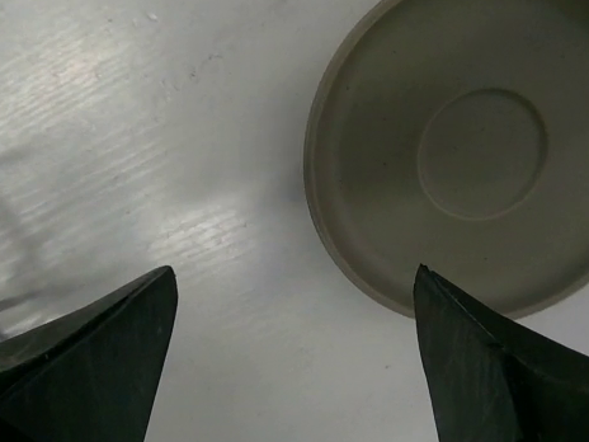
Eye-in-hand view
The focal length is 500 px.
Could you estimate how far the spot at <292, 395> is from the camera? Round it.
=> 24 centimetres
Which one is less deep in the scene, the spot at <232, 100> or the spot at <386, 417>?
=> the spot at <232, 100>
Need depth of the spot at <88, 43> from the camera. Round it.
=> 18 centimetres
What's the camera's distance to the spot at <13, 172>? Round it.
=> 20 centimetres
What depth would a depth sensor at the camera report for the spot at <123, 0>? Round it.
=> 18 centimetres
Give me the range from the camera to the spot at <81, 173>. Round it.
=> 20 centimetres
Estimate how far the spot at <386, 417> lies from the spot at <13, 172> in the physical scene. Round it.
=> 20 centimetres
